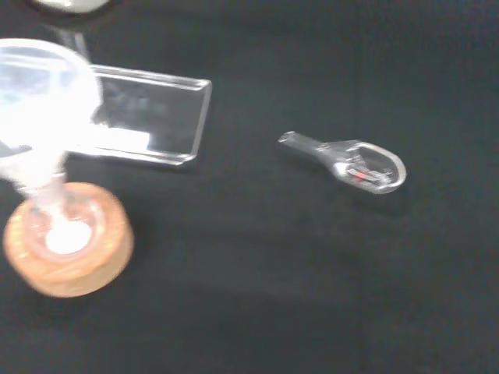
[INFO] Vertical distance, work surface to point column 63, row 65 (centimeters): 15.0
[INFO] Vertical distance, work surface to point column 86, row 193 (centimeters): 3.7
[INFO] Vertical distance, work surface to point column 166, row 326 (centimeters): 0.0
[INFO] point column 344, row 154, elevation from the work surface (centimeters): 1.8
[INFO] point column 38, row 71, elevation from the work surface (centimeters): 14.8
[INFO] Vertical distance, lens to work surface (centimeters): 33.0
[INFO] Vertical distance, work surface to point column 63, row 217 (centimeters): 4.9
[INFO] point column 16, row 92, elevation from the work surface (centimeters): 14.2
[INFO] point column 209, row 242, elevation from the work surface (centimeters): 0.0
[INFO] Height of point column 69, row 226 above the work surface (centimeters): 3.7
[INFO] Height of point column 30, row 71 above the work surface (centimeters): 14.7
